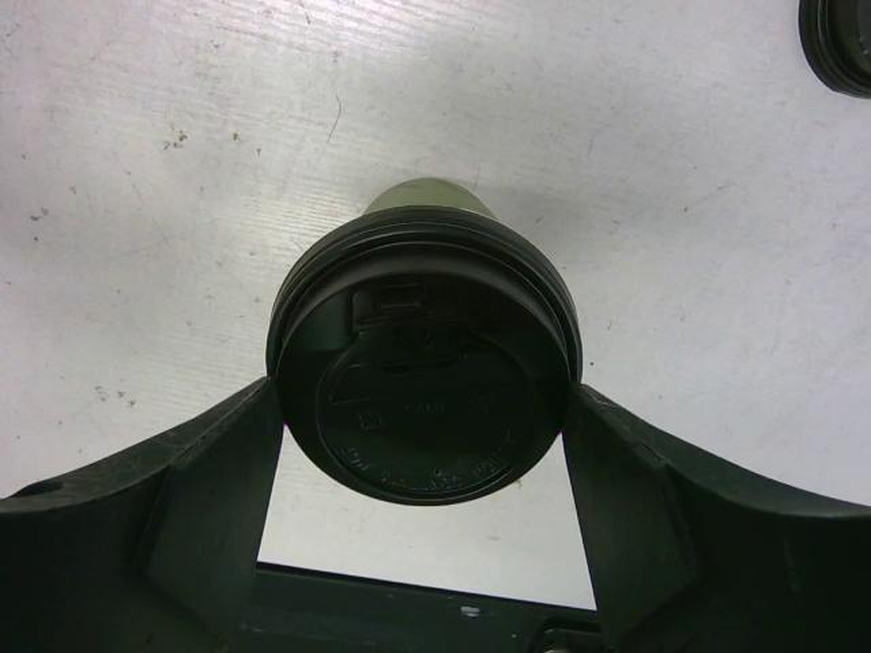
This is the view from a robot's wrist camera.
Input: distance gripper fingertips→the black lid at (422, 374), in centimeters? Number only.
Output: 1.5
